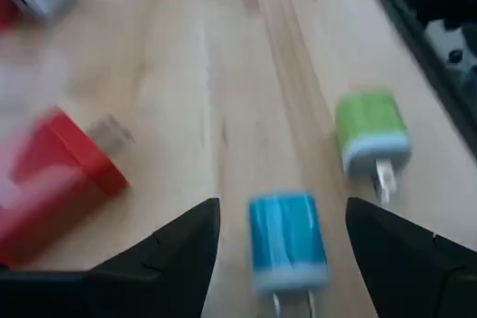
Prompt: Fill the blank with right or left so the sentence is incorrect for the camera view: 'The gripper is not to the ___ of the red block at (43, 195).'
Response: right

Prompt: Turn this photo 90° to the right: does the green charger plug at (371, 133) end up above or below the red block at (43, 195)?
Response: below

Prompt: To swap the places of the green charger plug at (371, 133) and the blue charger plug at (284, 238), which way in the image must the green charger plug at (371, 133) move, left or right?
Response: left

